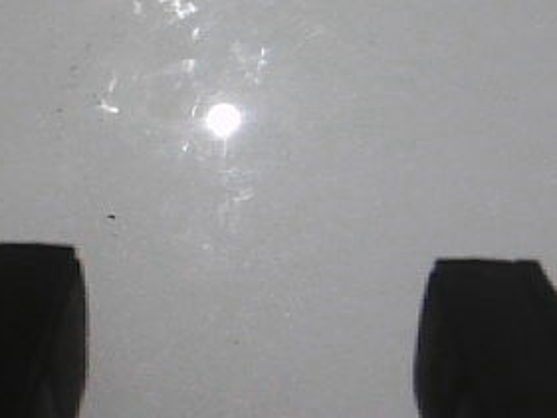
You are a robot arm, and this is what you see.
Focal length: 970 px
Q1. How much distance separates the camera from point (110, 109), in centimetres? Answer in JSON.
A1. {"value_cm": 38.7}

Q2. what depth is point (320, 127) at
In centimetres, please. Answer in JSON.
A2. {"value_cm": 38.3}

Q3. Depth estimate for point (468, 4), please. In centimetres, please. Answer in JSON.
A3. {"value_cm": 40.9}

